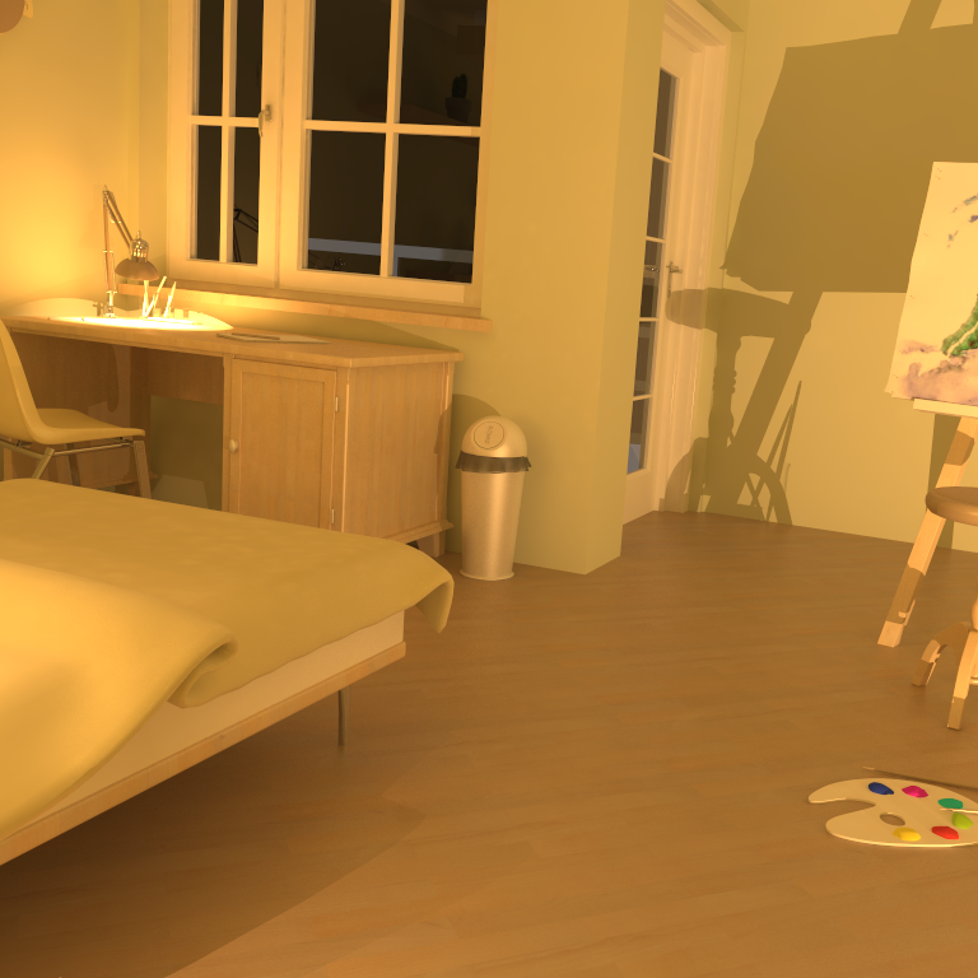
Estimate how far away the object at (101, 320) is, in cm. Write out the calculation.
Edge pixels: (49, 318), (141, 321)
True size ≈ 31.8 cm
Size in the image = sqrt((141 - 49)^2 + (321 - 318)^2) = 92 px
Focal length ≈ 1130 px
Distance = focal length * true size / size in the image = 1130 * 31.8 / 92 = 390.6 cm
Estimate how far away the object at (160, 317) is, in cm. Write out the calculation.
Edge pixels: (138, 322), (195, 322)
True size ≈ 21.1 cm
Size in the image = 195 - 138 = 57 px
Distance = focal length * true size / size in the image = 1130 * 21.1 / 57 = 418.3 cm
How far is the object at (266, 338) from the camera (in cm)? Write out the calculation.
Edge pixels: (220, 336), (328, 341)
True size ≈ 35.5 cm
Size in the image = sqrt((328 - 220)^2 + (341 - 336)^2) = 108 px
Distance = focal length * true size / size in the image = 1130 * 35.5 / 108 = 371.4 cm
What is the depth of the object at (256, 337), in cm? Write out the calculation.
Edge pixels: (227, 336), (280, 339)
True size ≈ 17.1 cm
Size in the image = sqrt((280 - 227)^2 + (339 - 336)^2) = 53 px
Distance = focal length * true size / size in the image = 1130 * 17.1 / 53 = 364.6 cm
